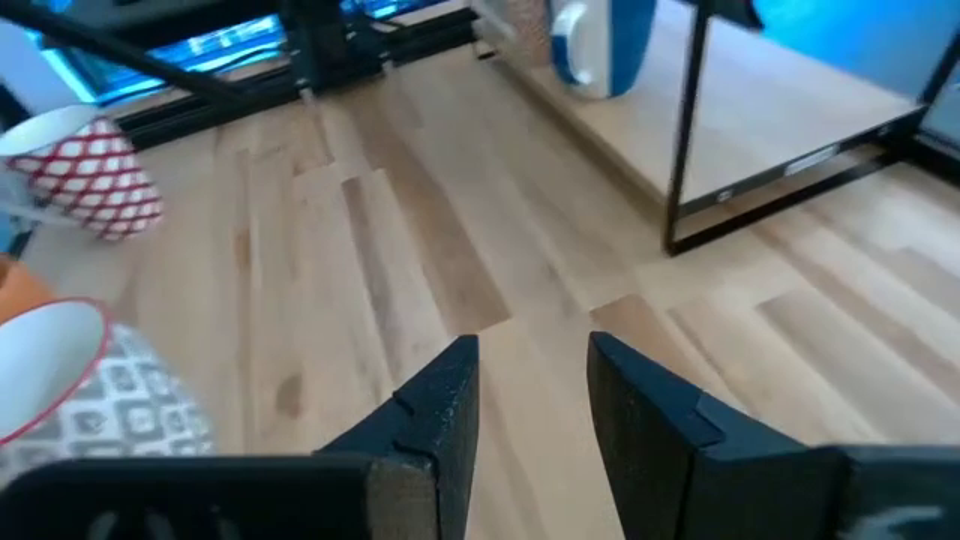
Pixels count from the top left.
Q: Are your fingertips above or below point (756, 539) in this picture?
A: above
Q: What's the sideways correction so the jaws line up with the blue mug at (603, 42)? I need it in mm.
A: 73 mm right
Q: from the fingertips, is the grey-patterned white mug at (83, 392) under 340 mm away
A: yes
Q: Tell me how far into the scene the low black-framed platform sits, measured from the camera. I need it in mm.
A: 333 mm
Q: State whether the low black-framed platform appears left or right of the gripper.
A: right
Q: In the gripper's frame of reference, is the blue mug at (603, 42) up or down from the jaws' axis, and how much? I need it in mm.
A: 88 mm up
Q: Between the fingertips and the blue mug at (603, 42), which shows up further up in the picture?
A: the blue mug at (603, 42)
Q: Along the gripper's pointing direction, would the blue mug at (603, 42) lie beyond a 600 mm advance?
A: no
